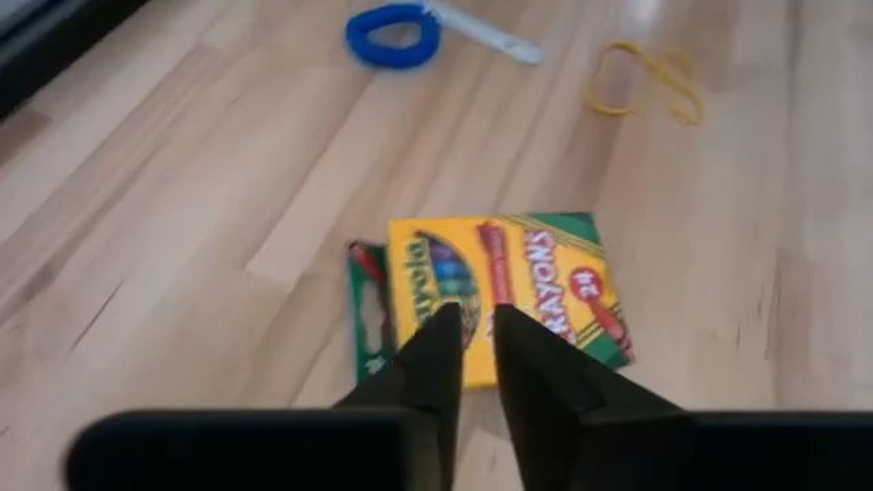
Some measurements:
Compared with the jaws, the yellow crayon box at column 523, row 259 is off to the right.
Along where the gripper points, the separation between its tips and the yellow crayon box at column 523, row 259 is 84 mm.
